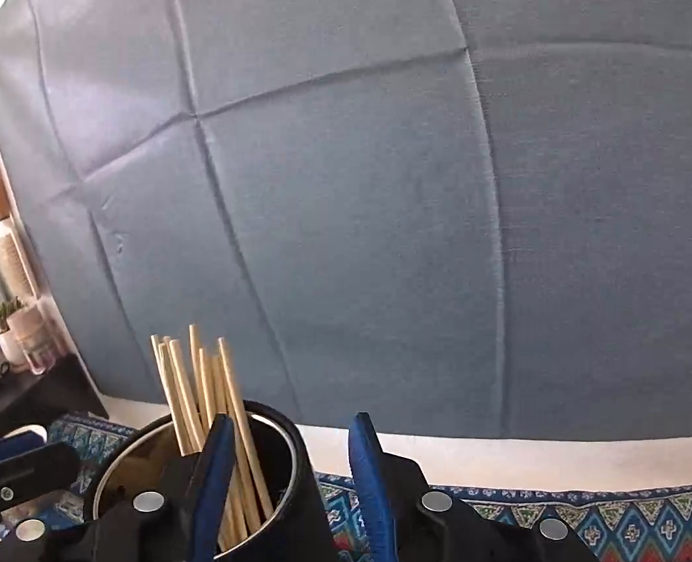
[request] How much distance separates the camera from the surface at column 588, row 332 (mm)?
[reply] About 253 millimeters
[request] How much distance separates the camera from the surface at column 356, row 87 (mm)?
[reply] About 242 millimeters
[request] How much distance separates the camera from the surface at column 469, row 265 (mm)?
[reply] About 266 millimeters
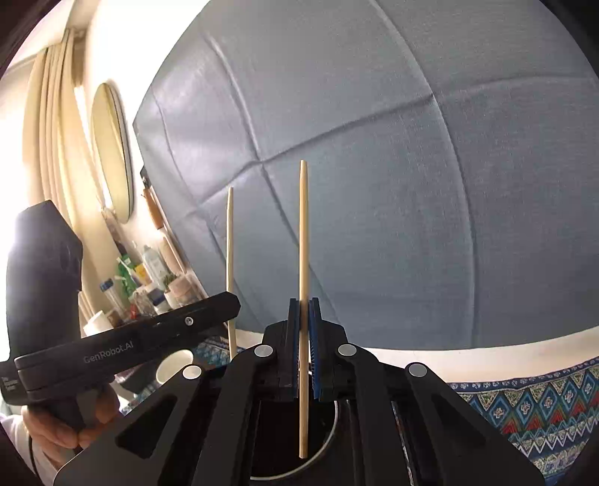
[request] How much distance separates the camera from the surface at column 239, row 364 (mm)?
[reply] About 70 millimeters
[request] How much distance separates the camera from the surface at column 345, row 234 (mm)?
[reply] About 250 millimeters
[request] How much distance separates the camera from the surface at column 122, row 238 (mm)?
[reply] About 886 millimeters
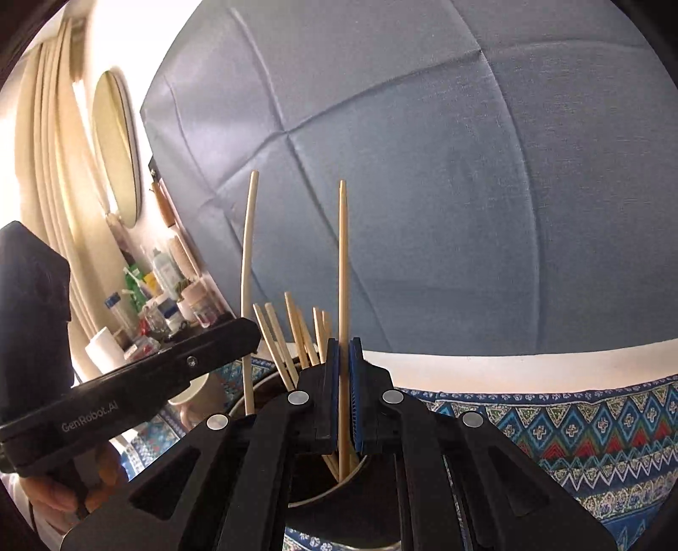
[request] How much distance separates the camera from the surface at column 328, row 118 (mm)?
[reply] About 208 millimeters
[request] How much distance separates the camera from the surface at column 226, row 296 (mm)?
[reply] About 545 millimeters
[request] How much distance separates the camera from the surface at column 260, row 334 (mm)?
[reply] About 128 millimeters
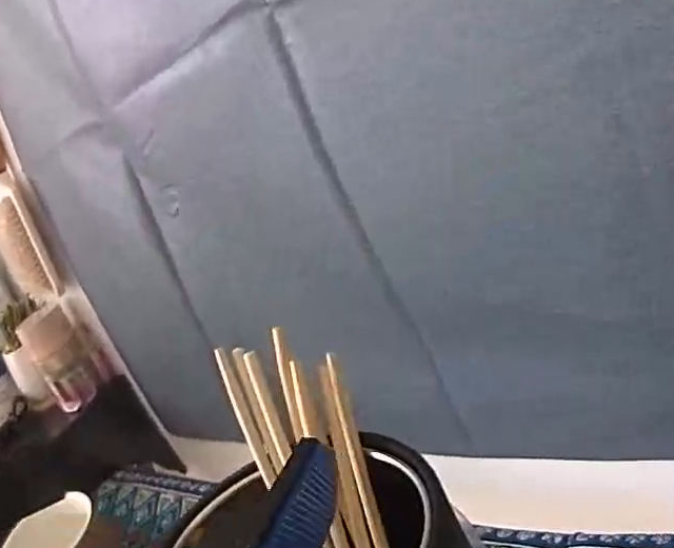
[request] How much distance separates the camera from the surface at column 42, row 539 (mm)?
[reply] About 456 millimeters
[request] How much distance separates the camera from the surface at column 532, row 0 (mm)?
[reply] About 243 millimeters
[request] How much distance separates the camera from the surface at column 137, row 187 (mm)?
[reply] About 469 millimeters
